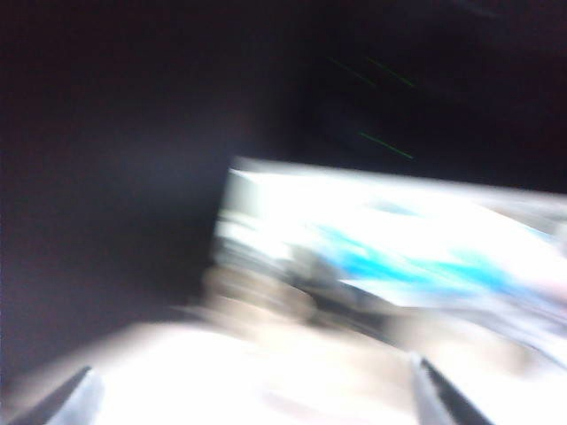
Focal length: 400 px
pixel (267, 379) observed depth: 51.7 cm
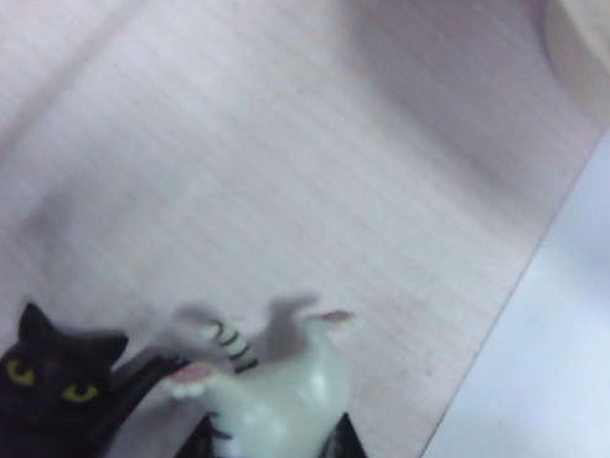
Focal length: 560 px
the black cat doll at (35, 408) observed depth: 9.2 cm
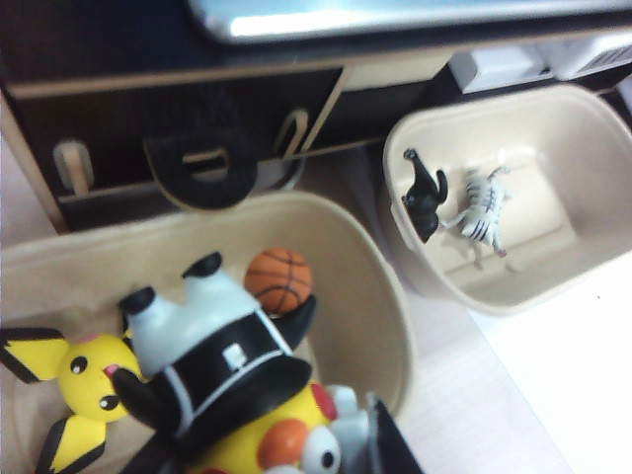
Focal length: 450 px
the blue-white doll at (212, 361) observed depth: 8.1 cm
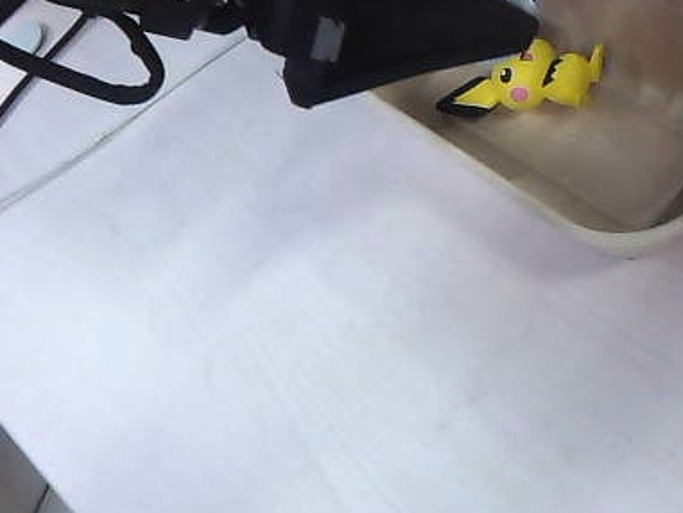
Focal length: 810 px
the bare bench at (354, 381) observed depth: 36.5 cm
